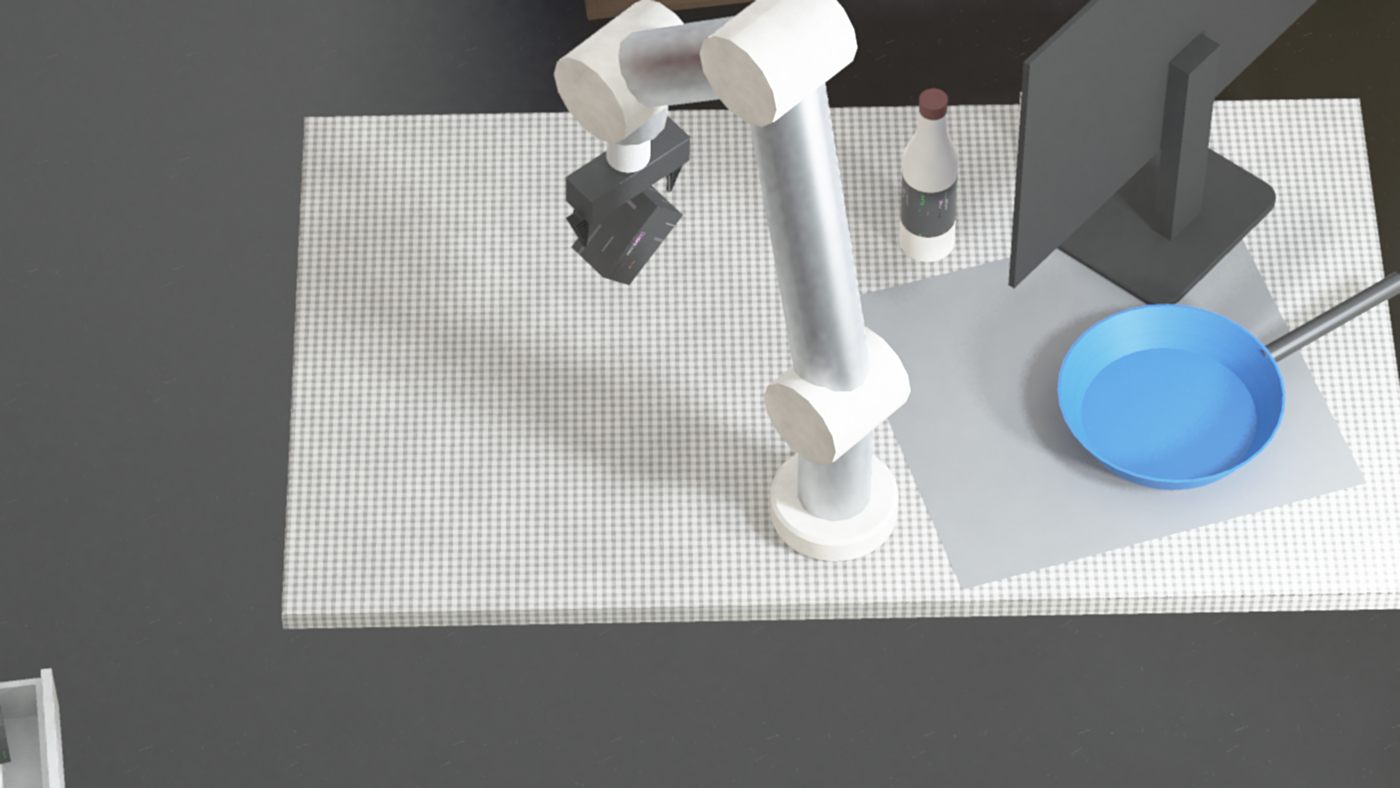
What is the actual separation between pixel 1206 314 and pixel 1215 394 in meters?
0.088

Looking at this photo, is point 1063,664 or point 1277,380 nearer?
point 1277,380

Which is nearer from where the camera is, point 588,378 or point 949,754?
point 588,378

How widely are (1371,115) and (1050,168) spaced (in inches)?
62.67

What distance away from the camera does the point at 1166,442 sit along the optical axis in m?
4.994

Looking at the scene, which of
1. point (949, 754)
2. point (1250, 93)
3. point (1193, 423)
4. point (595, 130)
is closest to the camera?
point (595, 130)

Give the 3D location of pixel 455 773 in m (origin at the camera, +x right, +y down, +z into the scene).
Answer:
(-0.295, 0.457, 5.697)

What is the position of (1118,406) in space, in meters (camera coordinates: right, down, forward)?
(0.445, 0.013, 5.025)

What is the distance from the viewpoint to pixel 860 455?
482.2cm

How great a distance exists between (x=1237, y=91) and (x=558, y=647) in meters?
1.282

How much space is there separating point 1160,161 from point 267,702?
4.528ft

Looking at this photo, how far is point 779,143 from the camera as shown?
4.508 metres

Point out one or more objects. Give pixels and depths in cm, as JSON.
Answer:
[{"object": "bottle", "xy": [929, 183], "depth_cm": 505.6}, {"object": "monitor", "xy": [1138, 142], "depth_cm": 500.8}]

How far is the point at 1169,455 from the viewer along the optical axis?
4.983 m

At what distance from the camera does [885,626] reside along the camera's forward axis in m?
5.828

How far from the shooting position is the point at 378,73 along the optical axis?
6.405 meters

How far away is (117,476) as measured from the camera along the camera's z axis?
5.981m

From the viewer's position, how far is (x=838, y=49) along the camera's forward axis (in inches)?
175.57
